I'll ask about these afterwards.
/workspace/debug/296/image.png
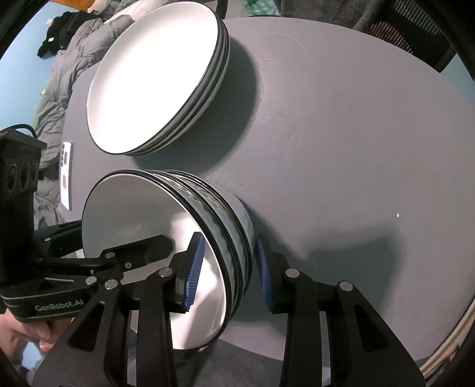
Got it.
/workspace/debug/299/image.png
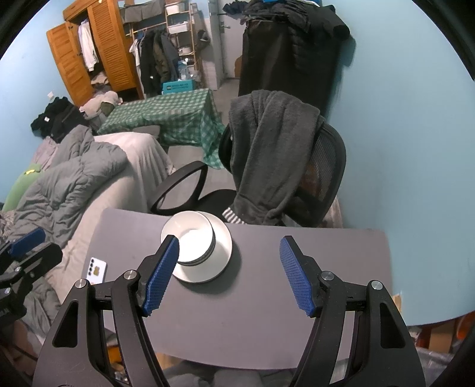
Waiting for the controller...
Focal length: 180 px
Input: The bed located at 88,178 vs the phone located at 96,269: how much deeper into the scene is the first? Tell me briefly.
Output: 34.7 cm.
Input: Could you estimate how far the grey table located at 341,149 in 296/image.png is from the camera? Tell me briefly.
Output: 11.6 cm, roughly.
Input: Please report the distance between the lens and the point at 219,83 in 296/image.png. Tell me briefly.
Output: 11.9 cm from the camera.
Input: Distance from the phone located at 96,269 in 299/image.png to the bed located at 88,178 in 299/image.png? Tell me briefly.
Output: approx 57.5 cm
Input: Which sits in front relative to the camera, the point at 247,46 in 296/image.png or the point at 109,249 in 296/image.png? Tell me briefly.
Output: The point at 109,249 in 296/image.png is nearer the lens.
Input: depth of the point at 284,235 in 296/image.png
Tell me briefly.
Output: Roughly 13.9 cm.
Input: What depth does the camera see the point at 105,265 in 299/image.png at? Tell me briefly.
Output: 39.9 cm, roughly.
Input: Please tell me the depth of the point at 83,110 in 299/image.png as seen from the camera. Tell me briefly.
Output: It's 131.9 cm away.
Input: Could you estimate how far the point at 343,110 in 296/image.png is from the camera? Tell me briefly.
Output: Roughly 11.1 cm.
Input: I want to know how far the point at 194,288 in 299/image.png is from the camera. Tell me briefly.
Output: Close to 38.0 cm.
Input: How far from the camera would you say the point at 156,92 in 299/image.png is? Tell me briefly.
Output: It's about 169.7 cm away.
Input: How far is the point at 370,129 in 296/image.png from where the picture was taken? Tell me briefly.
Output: About 10.5 cm.
